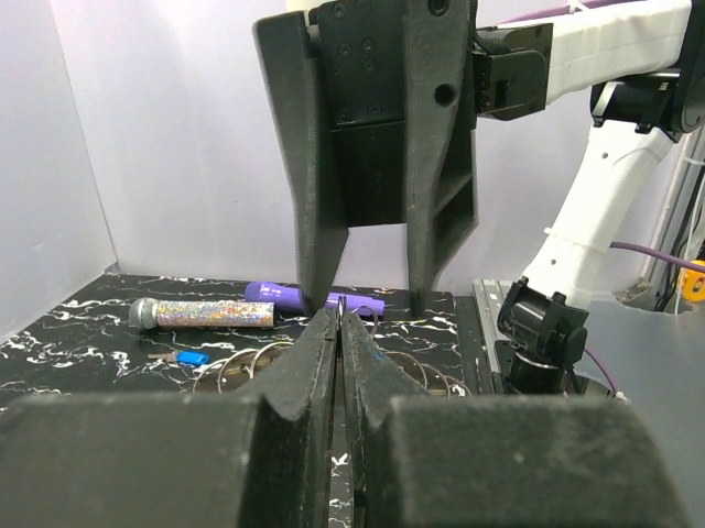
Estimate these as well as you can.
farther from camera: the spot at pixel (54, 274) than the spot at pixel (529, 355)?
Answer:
Yep.
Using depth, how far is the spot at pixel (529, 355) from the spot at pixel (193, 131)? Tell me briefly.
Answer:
About 65.0 centimetres.
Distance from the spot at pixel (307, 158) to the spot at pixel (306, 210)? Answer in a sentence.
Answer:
They're about 2.2 centimetres apart.
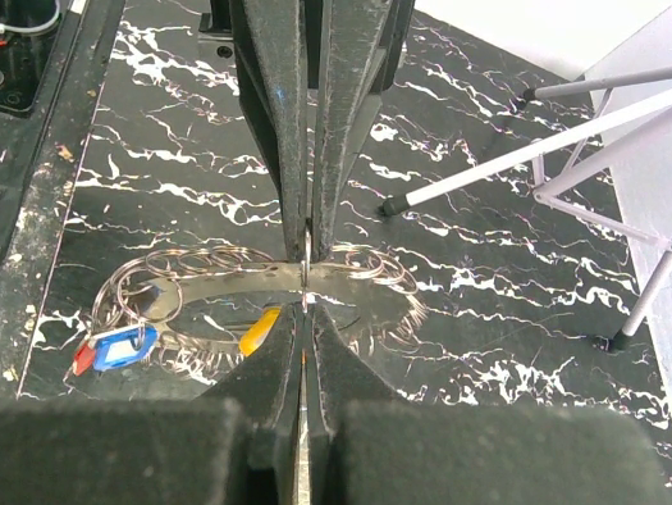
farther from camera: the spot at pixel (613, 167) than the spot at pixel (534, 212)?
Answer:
Yep.
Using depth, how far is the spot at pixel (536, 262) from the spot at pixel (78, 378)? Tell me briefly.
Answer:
About 51.0 centimetres.
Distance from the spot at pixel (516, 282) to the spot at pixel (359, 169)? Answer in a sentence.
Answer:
They're about 22.6 centimetres apart.
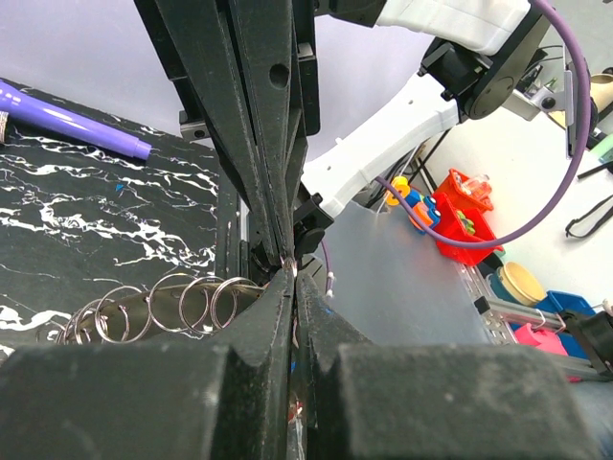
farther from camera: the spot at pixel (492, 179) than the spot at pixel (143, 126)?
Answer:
Yep.
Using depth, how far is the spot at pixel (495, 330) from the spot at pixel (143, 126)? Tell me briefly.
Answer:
About 76.0 centimetres.
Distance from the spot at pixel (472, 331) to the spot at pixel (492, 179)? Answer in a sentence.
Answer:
They're about 230.3 centimetres apart.
